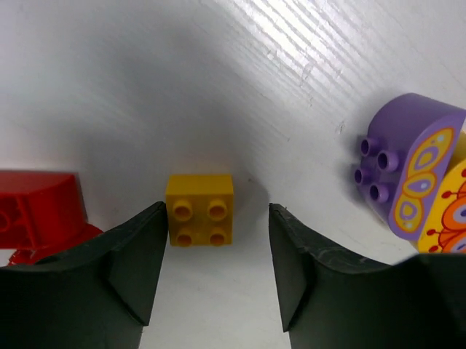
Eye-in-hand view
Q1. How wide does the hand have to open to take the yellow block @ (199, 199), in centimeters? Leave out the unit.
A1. 3.0

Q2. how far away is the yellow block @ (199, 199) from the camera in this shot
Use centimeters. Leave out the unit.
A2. 13.2

